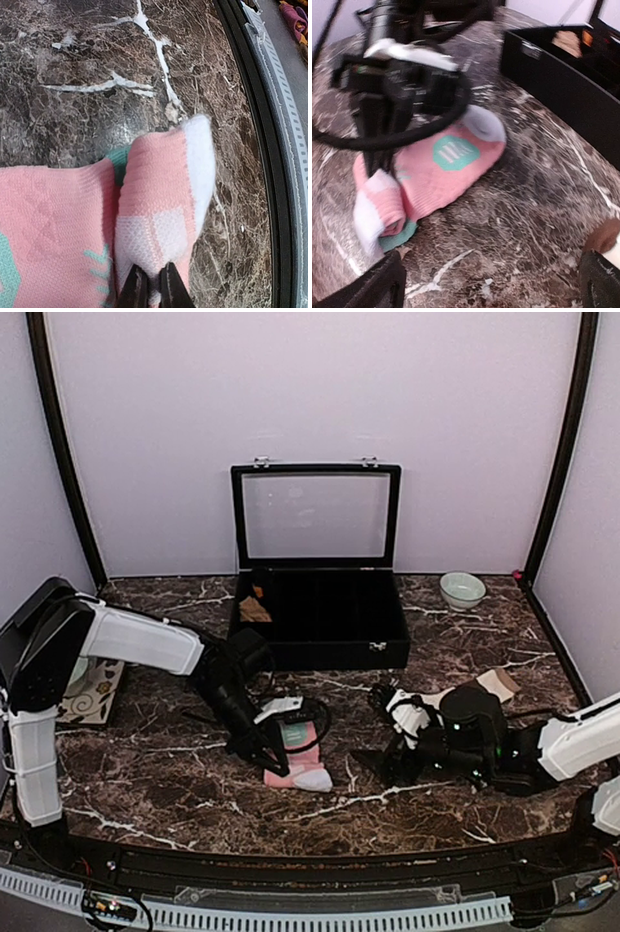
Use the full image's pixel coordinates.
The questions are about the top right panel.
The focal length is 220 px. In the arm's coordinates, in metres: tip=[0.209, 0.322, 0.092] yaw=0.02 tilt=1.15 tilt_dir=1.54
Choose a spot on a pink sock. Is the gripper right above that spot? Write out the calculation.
Pink sock: pixel (437, 173)
Going straight down, the gripper lands at: (481, 284)
Error right in the picture ~ -0.046 m
Error up in the picture ~ 0.100 m
Picture right, in the arm's axes = (cos(yaw), sin(yaw)) = (cos(0.02), sin(0.02)) = (1.000, 0.020)
Picture up, in the arm's axes = (-sin(yaw), cos(yaw)) = (-0.020, 1.000)
Move = error right * picture right + error up * picture up = -0.046 * (1.000, 0.020) + 0.100 * (-0.020, 1.000) = (-0.048, 0.099) m
Target = tip + move = (0.209, 0.322) + (-0.048, 0.099) = (0.161, 0.421) m
Distance to move = sqrt((-0.048)**2 + 0.099**2) = 0.110 m
Lined up (within 0.02 m)? 0.110 >= 0.02, so no
